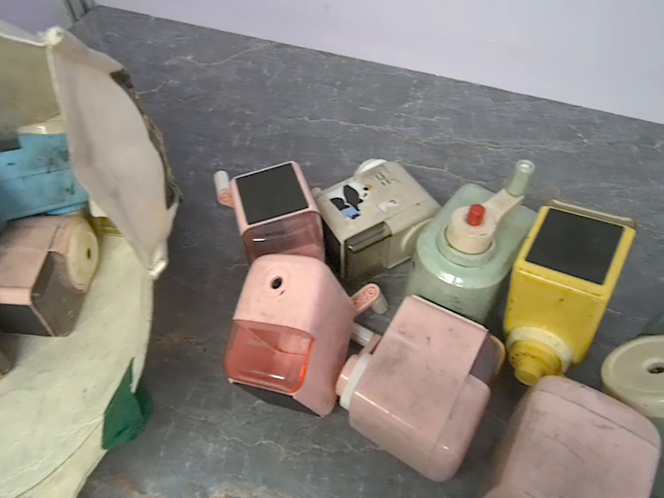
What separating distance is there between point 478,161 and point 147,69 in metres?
0.385

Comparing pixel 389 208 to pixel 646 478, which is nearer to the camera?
pixel 646 478

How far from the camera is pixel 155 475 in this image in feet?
0.980

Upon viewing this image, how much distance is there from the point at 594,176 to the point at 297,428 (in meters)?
0.310

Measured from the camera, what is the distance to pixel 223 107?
514 millimetres

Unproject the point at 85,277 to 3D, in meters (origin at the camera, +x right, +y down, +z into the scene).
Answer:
(-0.198, 0.021, 0.360)

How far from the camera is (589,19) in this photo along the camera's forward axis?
0.449 metres

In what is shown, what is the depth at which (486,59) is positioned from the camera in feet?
1.657

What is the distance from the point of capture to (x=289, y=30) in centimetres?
58.0

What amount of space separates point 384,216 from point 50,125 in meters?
0.264

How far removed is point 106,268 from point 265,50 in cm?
32.0

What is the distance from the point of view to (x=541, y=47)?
0.478 m

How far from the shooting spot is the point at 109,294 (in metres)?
0.372

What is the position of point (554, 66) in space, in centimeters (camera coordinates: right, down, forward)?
(19.2, -15.1, 48.4)

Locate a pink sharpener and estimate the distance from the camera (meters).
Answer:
(573, 459), 0.240 meters

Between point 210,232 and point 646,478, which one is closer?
point 646,478

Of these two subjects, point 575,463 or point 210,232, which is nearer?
point 575,463

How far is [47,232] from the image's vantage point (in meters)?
0.339
